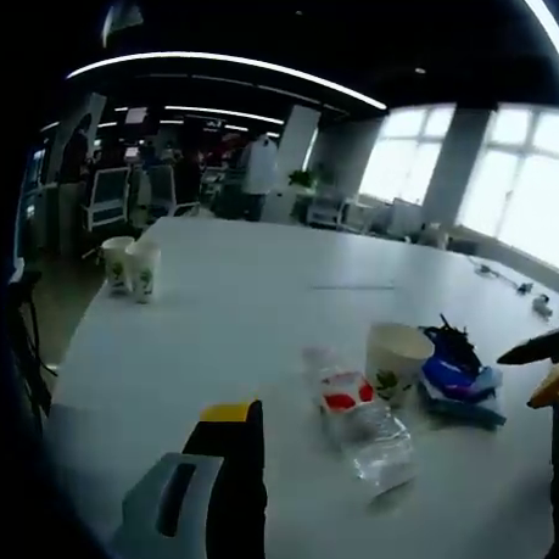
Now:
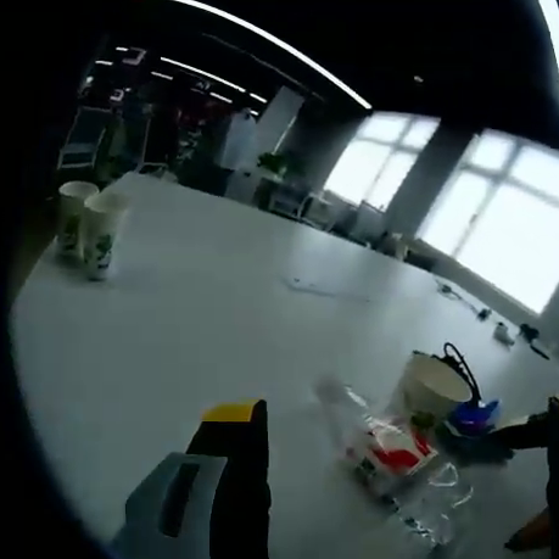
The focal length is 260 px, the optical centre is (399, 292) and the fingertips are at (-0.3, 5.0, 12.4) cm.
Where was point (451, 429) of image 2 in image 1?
[431, 392]
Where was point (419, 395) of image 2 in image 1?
[378, 356]
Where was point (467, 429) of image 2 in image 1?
[452, 393]
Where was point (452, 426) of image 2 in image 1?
[435, 390]
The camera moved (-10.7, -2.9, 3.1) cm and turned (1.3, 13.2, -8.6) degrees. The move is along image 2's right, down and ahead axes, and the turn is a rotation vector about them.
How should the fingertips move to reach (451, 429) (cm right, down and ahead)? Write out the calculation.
Match in image 1: (431, 392)
Lens distortion: significant, but it mostly cancels in the depth
With the camera's turn undone = (431, 392) rotated by (-1.3, -13.2, 8.6) degrees = (355, 399)
Disparity in x = 355 - 451 = -96 px
Pixels from centre = 355 - 399 = -44 px
Depth = (focal length × move right - pixels from centre × move ahead) / disparity = (260 × (-10.7) - (-44) × 3.1) / (-96) = (-2782 - (-136.4)) / (-96) = -2645.6 / (-96) = 27.6 cm
Right of the camera ≈ 6.2 cm
Down from the camera ≈ 16.4 cm
Offset = (right, down, depth) - fingertips = (6.2, 16.4, 27.6) - (-0.3, 5.0, 12.4) = (6.5, 11.4, 15.2) cm
Between the fingers? no
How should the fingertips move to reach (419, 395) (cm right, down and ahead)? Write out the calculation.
Match in image 1: (378, 356)
Lens distortion: small
With the camera's turn undone = (378, 356) rotated by (-1.3, -13.2, 8.6) degrees = (305, 357)
Disparity in x = 305 - 419 = -114 px
Pixels from centre = 305 - 399 = -94 px
Depth = (focal length × move right - pixels from centre × move ahead) / disparity = (260 × (-10.7) - (-94) × 3.1) / (-114) = (-2782 - (-291.4)) / (-114) = -2490.6 / (-114) = 21.8 cm
Right of the camera ≈ 1.8 cm
Down from the camera ≈ 9.1 cm
Offset = (right, down, depth) - fingertips = (1.8, 9.1, 21.8) - (-0.3, 5.0, 12.4) = (2.1, 4.1, 9.4) cm
Between the fingers? no
